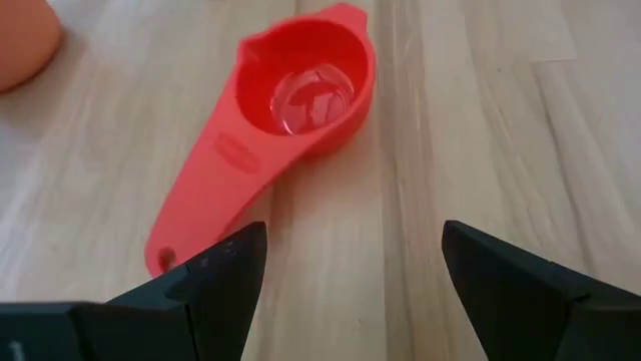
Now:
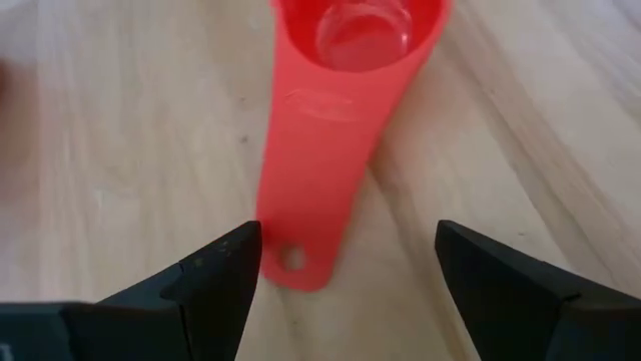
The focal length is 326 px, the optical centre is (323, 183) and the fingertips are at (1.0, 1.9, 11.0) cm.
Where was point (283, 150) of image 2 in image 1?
[191, 179]
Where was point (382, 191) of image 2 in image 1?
[271, 236]
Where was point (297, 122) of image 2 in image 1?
[209, 160]
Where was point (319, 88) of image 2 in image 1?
[236, 138]
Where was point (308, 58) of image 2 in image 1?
[242, 113]
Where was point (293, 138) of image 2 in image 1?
[201, 172]
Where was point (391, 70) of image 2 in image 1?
[290, 140]
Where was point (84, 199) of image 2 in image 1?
[63, 161]
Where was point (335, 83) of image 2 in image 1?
[248, 138]
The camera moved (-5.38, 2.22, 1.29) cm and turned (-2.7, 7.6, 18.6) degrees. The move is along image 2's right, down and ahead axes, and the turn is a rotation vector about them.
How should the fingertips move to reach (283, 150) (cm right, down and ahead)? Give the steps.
Match in image 1: (191, 179)
Lens distortion: small
Without the rotation = (191, 179) rotated by (2.7, -7.6, -18.6) degrees = (142, 215)
Shift in x = 142 - 283 = -141 px
Pixels from centre = 142 - 323 = -181 px
Depth = (focal length * move right - pixels from centre * move ahead) / shift = (326 * (-5.38) - (-181) * 1.29) / (-141) = (-1753.88 - (-233.49)) / (-141) = -1520.39 / (-141) = 10.8 cm
Right of the camera = (x - centre x) * depth / focal length = (283 - 323) * 10.8 / 326 = -1.3 cm
Down from the camera = (y - centre y) * depth / focal length = (150 - 183) * 10.8 / 326 = -1.1 cm
From the fingertips = (right, down, depth) - fingertips = (-1.3, -1.1, 10.8) - (1.0, 1.9, 11.0) = (-2.3, -3.0, -0.2) cm
Would the fingertips close on that exact spot? no
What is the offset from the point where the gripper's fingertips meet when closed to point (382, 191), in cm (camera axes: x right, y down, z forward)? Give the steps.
Match in image 1: (271, 236)
Lens distortion: small
Without the rotation = (271, 236) rotated by (2.7, -7.6, -18.6) degrees = (245, 243)
Shift in x = 245 - 382 = -137 px
Pixels from centre = 245 - 323 = -78 px
Depth = (focal length * move right - pixels from centre * move ahead) / shift = (326 * (-5.38) - (-78) * 1.29) / (-137) = (-1753.88 - (-100.62)) / (-137) = -1653.26 / (-137) = 12.1 cm
Right of the camera = (x - centre x) * depth / focal length = (382 - 323) * 12.1 / 326 = 2.2 cm
Down from the camera = (y - centre y) * depth / focal length = (191 - 183) * 12.1 / 326 = 0.3 cm
From the fingertips = (right, down, depth) - fingertips = (2.2, 0.3, 12.1) - (1.0, 1.9, 11.0) = (1.2, -1.6, 1.1) cm
Would the fingertips close on that exact spot? no
